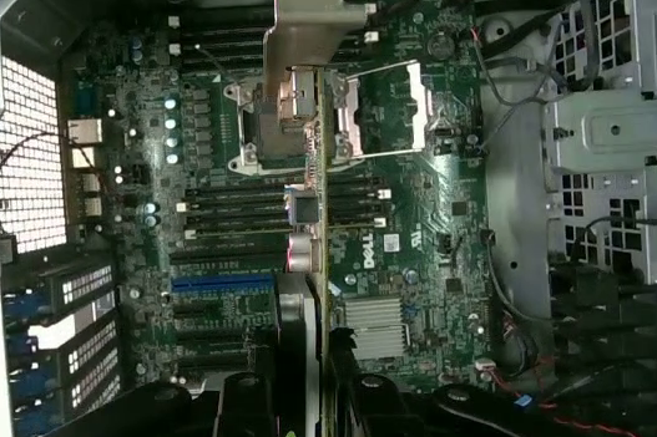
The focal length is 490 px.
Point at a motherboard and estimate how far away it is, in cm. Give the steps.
Position in the image: (195, 201)
Opposite edges: (80, 211), (484, 192)
Size in pixels = sqrt((484 - 80)**2 + (211 - 192)**2) = 404 px
True size ~ 30.2 cm
Depth = focal length * true size / size in pixels = 490 * 30.2 / 404 = 36.6 cm
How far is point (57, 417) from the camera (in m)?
0.27
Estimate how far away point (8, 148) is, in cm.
26.9
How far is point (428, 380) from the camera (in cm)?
37.4
